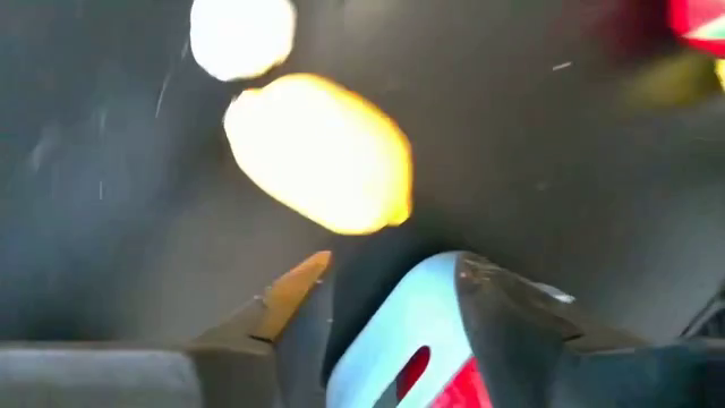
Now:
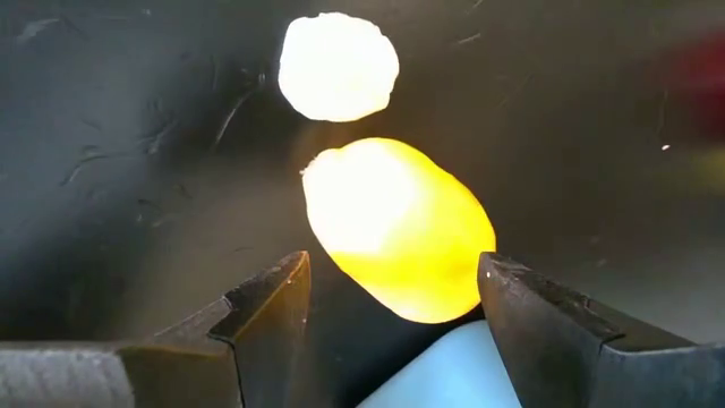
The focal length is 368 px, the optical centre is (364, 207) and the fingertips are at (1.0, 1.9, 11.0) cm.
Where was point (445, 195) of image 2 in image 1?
[352, 113]
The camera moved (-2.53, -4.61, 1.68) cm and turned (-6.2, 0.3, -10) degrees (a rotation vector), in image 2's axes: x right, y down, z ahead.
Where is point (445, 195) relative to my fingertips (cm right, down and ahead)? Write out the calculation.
In image 1: (352, 113)
Lens distortion: small
Corrected for the turn = (352, 113) rotated by (6.2, -0.3, 10) degrees = (370, 69)
Parallax in y = 69 - 195 = -126 px
Pixels from centre = 69 - 207 = -138 px
Depth = (focal length * move down - pixels from centre * move ahead) / parallax = (368 * (-4.61) - (-138) * 1.68) / (-126) = (-1696.48 - (-231.84)) / (-126) = -1464.64 / (-126) = 11.6 cm
Right of the camera = (x - centre x) * depth / focal length = (445 - 364) * 11.6 / 368 = 2.6 cm
Down from the camera = (y - centre y) * depth / focal length = (195 - 207) * 11.6 / 368 = -0.4 cm
From the fingertips = (right, down, depth) - fingertips = (2.6, -0.4, 11.6) - (1.0, 1.9, 11.0) = (1.6, -2.3, 0.6) cm
Would the fingertips close on that exact spot? no
